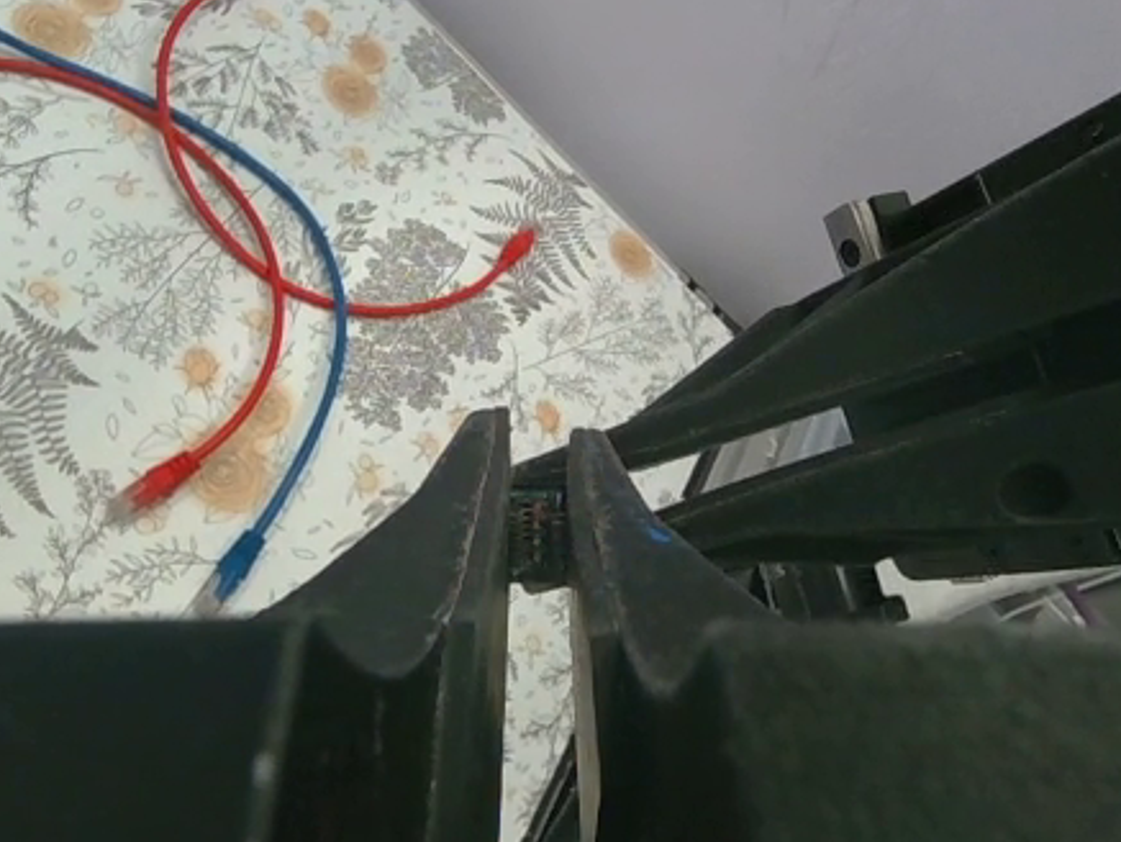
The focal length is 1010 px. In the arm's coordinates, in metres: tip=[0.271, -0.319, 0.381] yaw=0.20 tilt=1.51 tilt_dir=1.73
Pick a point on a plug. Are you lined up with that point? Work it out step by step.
Plug: pixel (539, 535)
Going straight down, the gripper lands at: (6, 804)
Error right in the picture ≈ 0.012 m
Error up in the picture ≈ -0.006 m (measured parallel to the ground, though from here the point appears above the landing spot)
Picture right, in the arm's axes = (cos(yaw), sin(yaw)) = (cos(0.20), sin(0.20)) = (0.980, 0.199)
Picture up, in the arm's axes = (-sin(yaw), cos(yaw)) = (-0.199, 0.980)
Move = error right * picture right + error up * picture up = 0.012 * (0.980, 0.199) + (-0.006) * (-0.199, 0.980) = (0.013, -0.003) m
Target = tip + move = (0.271, -0.319) + (0.013, -0.003) = (0.284, -0.322) m
Distance to move = sqrt(0.013^2 + (-0.003)^2) = 0.013 m
Lined up (within 0.02 m)? 0.013 < 0.02, so yes
